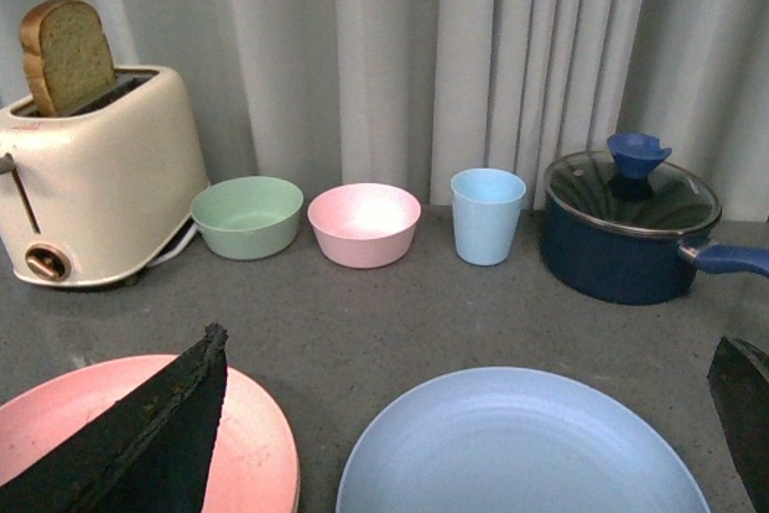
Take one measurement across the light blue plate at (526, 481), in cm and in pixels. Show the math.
True span ≈ 21.6 cm
Opposite edges: (344, 466), (686, 466)
Span in pixels = 686 - 344 = 342 px
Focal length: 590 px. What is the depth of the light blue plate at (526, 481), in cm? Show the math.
Distance = focal length · true span / span in pixels = 590 · 21.6 / 342 = 37.3 cm
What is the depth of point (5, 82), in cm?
64.7
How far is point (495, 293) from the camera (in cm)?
56.3
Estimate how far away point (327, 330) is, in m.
0.514
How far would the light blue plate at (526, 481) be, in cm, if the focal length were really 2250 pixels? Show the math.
Distance = focal length · true span / span in pixels = 2250 · 21.6 / 342 = 142.1 cm
